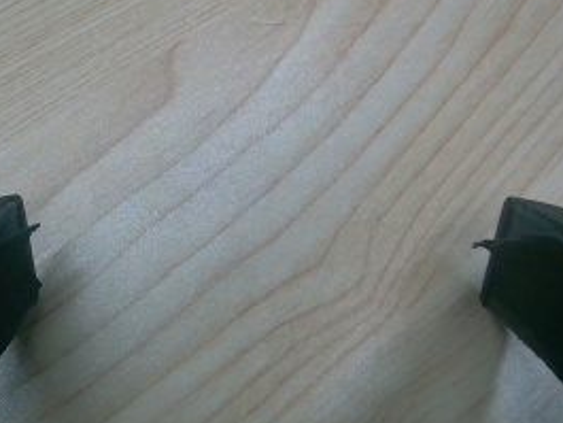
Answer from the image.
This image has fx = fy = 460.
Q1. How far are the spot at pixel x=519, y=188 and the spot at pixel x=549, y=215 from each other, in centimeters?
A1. about 4 cm

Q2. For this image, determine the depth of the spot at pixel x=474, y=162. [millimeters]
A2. about 115 mm

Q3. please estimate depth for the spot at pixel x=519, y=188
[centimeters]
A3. about 11 cm

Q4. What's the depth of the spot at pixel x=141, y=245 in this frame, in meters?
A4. about 0.10 m

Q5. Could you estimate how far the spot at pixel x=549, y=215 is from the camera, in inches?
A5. about 3 in

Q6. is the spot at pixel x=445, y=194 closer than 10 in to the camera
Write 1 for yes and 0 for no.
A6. 1

